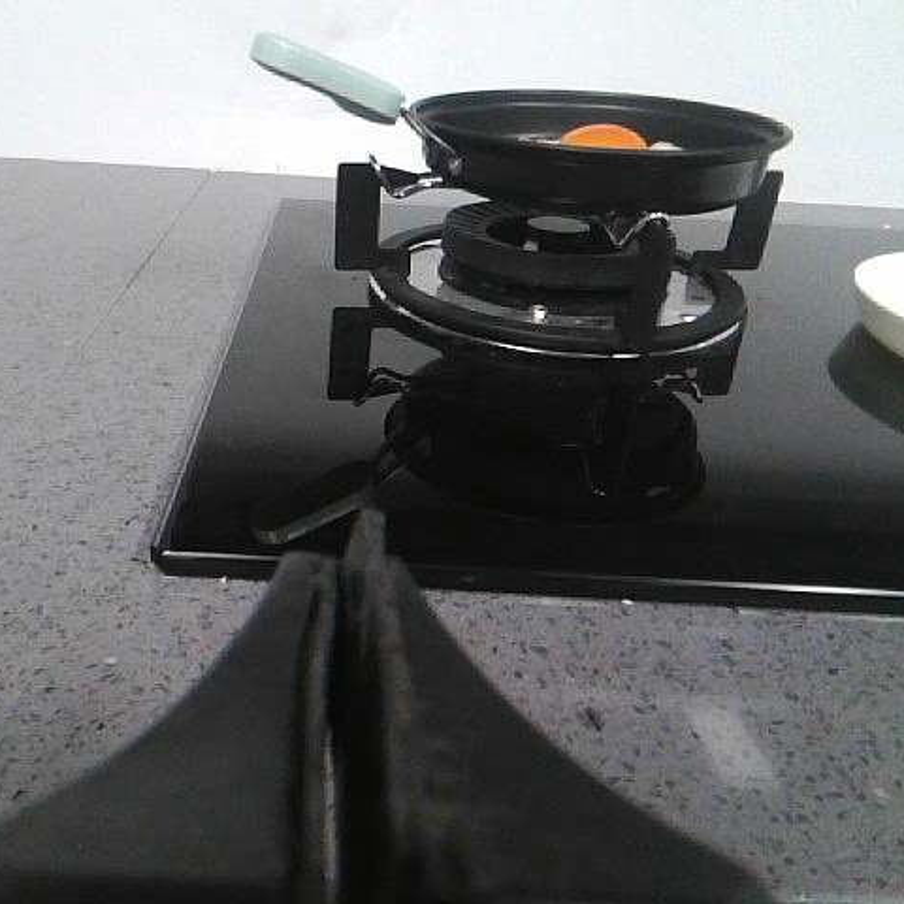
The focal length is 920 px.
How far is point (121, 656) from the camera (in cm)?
21.9
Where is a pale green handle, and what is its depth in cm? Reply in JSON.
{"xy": [364, 95], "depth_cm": 36.0}
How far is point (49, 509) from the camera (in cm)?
27.4
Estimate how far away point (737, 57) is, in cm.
66.7
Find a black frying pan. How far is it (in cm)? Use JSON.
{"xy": [548, 174], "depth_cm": 35.7}
